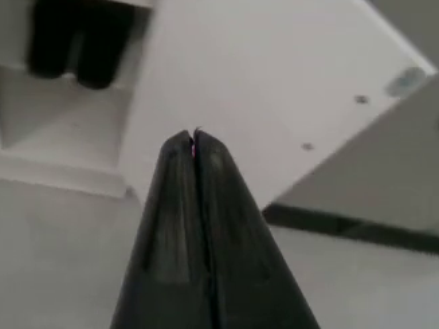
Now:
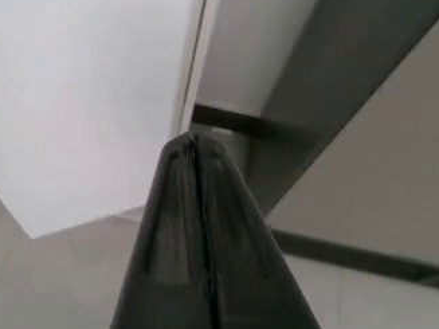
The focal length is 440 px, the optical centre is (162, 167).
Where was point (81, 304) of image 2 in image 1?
[49, 271]
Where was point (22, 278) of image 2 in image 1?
out of view
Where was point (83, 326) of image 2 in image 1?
[53, 291]
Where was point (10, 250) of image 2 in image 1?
out of view
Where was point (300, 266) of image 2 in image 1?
hidden
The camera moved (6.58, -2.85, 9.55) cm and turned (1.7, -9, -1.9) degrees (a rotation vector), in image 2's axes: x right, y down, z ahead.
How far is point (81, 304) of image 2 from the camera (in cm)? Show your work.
In image 1: (49, 271)
Lens distortion: small
Corrected for the turn = (49, 271) rotated by (-1.7, 9, 1.9) degrees = (116, 279)
Disparity in x = 116 - 81 = 35 px
Pixels from centre = 116 - 162 = -46 px
Depth = (focal length × move right - pixels from centre × move ahead) / disparity = (440 × 6.58 - (-46) × 9.55) / 35 = (2895.2 - (-439.3)) / 35 = 3334.5 / 35 = 95.3 cm
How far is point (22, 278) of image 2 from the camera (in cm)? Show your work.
In image 1: out of view, so can't triangulate
Depth ≈ 95.5 cm
